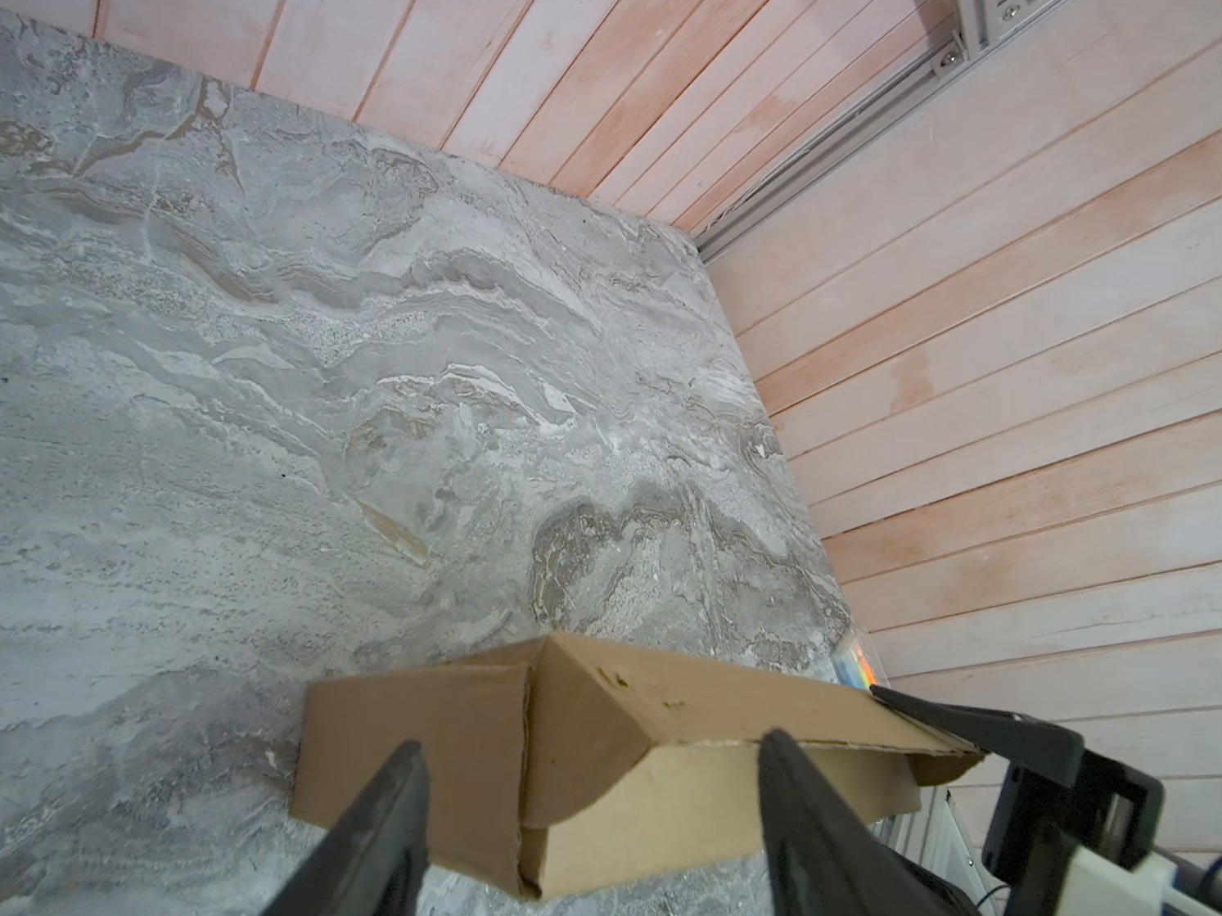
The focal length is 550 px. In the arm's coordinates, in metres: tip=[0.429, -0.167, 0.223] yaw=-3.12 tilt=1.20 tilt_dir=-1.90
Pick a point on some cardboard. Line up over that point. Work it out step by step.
Cardboard: pixel (589, 744)
Spot straight below the gripper: (240, 821)
Offset right in the image ≈ 0.027 m
Offset up in the image ≈ 0.008 m
Image right, in the arm's axes = (cos(yaw), sin(yaw)) = (cos(-3.12), sin(-3.12)) = (-1.000, -0.022)
Image up, in the arm's axes = (-sin(yaw), cos(yaw)) = (0.022, -1.000)
Move = offset right × image right + offset up × image up = 0.027 × (-1.000, -0.022) + 0.008 × (0.022, -1.000) = (-0.027, -0.009) m
Target = tip + move = (0.429, -0.167) + (-0.027, -0.009) = (0.402, -0.176) m
Distance to move = √((-0.027)² + (-0.009)²) = 0.028 m
Lined up before moving (within 0.02 m)? 0.028 ≥ 0.02, so no
